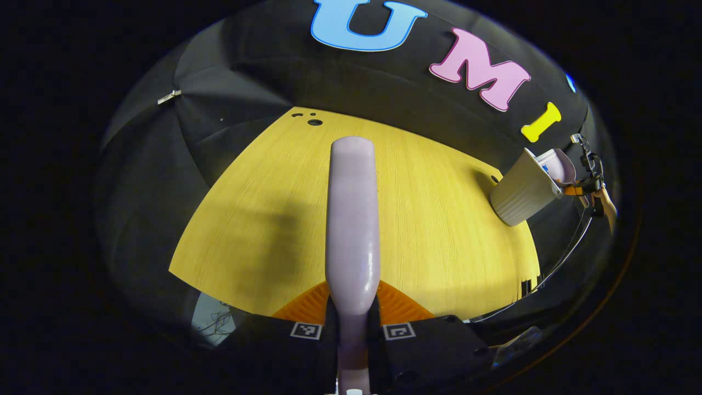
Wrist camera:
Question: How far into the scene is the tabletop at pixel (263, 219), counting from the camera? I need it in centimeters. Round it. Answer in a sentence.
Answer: In this image, the depth of the tabletop at pixel (263, 219) is roughly 32cm.

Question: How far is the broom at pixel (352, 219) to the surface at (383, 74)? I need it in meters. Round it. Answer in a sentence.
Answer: The straight-line distance between the broom at pixel (352, 219) and the surface at (383, 74) is 0.66m.

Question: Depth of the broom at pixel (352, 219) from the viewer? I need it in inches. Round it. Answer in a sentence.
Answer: The broom at pixel (352, 219) is at a depth of 4in.

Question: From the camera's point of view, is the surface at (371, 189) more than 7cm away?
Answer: Yes

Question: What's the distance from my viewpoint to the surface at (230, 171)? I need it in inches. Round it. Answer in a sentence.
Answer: The distance between the lens and the surface at (230, 171) is 15in.

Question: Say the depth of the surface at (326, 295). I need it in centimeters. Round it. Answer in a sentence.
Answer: The surface at (326, 295) has a depth from the camera of 11cm.

